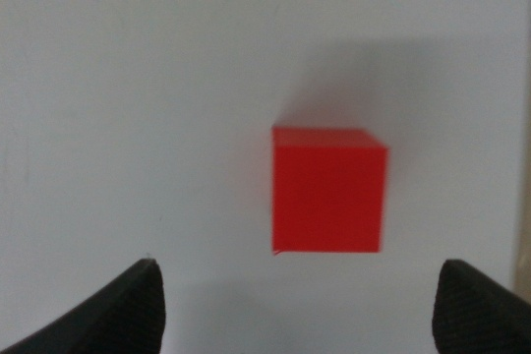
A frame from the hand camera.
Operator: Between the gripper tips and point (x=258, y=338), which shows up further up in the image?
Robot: the gripper tips
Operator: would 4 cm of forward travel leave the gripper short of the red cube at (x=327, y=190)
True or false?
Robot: true
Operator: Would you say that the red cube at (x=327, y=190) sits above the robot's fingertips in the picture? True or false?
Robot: true
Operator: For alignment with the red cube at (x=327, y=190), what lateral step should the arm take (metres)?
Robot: 0.016 m to the right
